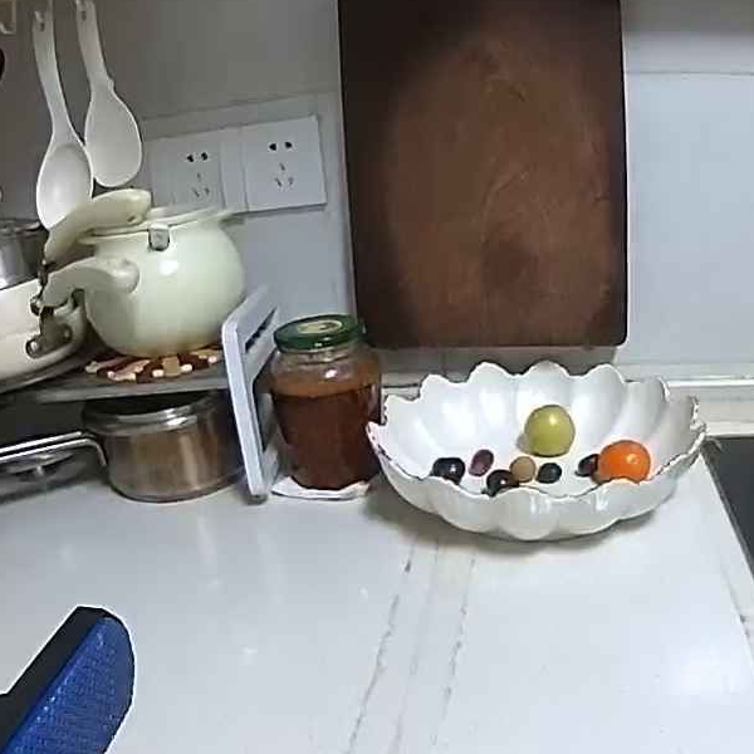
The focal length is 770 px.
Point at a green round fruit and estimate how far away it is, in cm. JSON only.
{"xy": [548, 429], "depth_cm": 70.6}
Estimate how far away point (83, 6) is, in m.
0.60
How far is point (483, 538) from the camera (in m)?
0.60
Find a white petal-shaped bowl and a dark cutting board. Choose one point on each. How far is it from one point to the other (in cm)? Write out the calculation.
White petal-shaped bowl: at (538, 514), depth ≈ 53.8 cm
Dark cutting board: at (481, 143), depth ≈ 69.7 cm
Difference in the image plane ≈ 32.0 cm
Depth difference = 69.7 - 53.8 = 15.9 cm
Straight-line distance = √(difference in the image plane² + depth difference²) = √(32.0² + 15.9²) = 35.7 cm
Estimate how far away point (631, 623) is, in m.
0.48
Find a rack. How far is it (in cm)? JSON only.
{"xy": [241, 382], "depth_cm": 62.9}
